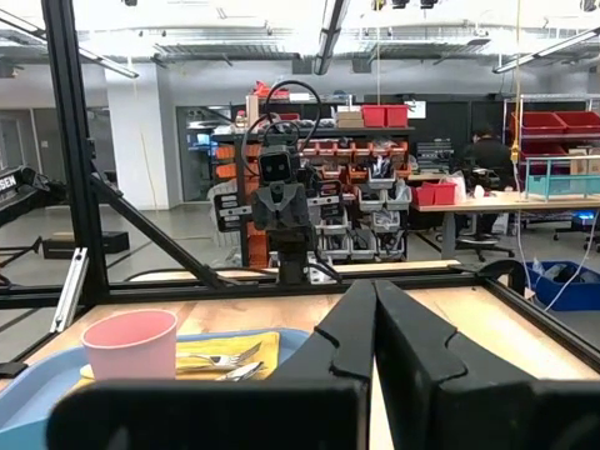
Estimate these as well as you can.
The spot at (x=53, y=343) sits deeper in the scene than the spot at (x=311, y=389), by 0.57 m.
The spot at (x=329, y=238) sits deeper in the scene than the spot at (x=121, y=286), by 1.59 m.
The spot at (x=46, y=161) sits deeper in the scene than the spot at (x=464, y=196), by 2.56 m.
